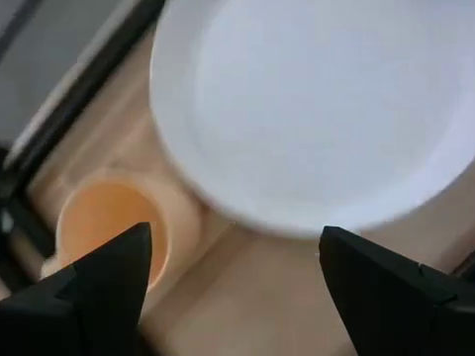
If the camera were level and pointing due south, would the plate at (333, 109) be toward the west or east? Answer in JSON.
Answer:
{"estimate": "west"}
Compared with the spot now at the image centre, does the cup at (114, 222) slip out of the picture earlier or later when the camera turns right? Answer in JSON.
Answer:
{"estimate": "earlier"}
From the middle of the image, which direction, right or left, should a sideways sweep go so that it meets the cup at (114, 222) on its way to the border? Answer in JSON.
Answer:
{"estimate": "left"}
